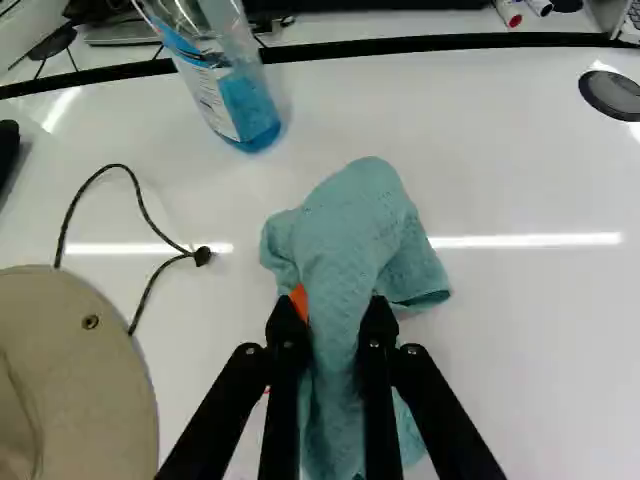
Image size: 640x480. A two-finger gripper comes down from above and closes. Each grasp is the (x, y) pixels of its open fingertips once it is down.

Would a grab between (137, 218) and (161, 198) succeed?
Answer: Yes

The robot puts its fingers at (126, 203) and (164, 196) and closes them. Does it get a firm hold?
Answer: Yes

